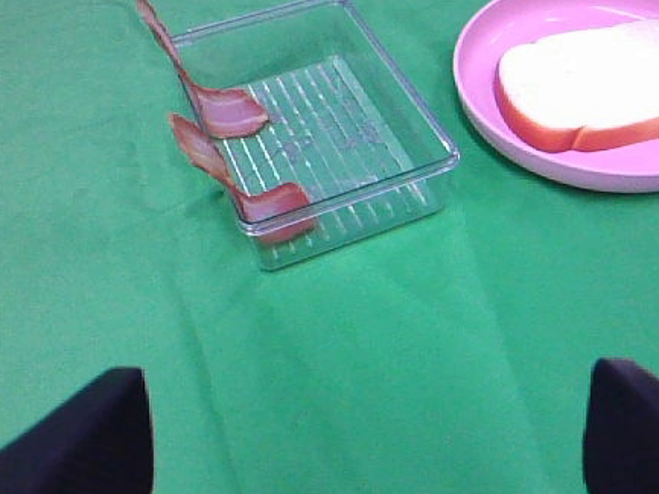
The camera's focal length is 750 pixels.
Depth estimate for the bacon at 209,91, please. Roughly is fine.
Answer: 54 centimetres.
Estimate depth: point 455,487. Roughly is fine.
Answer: 36 centimetres.
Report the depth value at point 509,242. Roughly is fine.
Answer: 45 centimetres.
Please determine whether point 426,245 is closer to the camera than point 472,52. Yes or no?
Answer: Yes.
